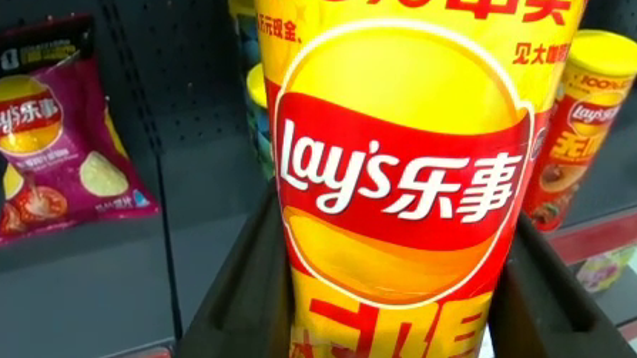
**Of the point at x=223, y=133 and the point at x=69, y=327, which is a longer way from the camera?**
The point at x=223, y=133.

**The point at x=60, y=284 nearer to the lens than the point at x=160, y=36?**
Yes.

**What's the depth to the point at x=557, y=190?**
48.5 cm.

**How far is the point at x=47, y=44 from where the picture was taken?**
49.4 cm.

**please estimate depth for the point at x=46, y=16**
50.8 cm.

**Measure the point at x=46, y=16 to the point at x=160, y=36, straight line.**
11.0 cm.

